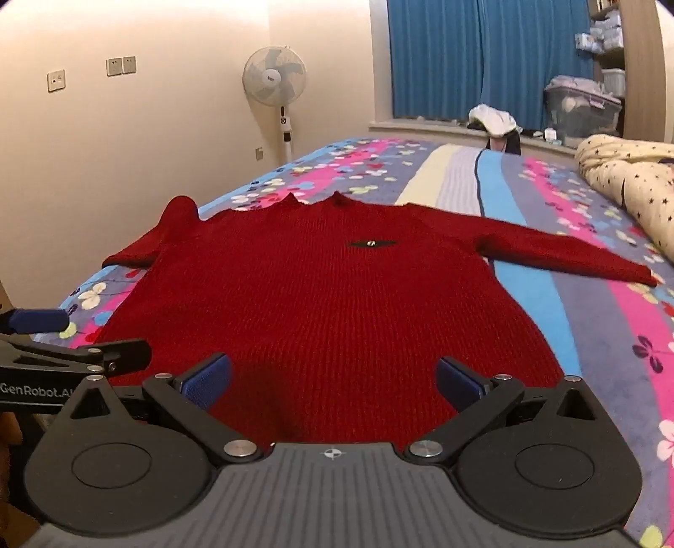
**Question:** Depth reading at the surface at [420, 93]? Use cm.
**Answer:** ~234.7 centimetres

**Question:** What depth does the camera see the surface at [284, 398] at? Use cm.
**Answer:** ~23.7 centimetres

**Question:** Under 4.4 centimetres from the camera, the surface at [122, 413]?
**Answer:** no

